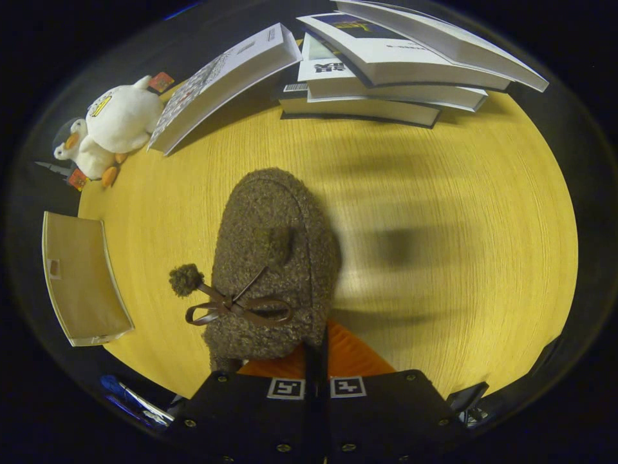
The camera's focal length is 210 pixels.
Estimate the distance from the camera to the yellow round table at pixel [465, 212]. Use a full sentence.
The yellow round table at pixel [465, 212] is at a depth of 6 in.
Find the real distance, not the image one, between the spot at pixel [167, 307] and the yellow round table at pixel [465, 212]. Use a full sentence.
distance from the spot at pixel [167, 307] to the yellow round table at pixel [465, 212] is roughly 14 in
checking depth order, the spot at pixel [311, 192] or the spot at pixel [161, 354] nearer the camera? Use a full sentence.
Between the spot at pixel [311, 192] and the spot at pixel [161, 354], the one closer to the camera is the spot at pixel [311, 192].
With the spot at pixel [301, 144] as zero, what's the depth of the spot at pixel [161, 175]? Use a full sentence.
Relative to the spot at pixel [301, 144], the spot at pixel [161, 175] is further back by 2 in.
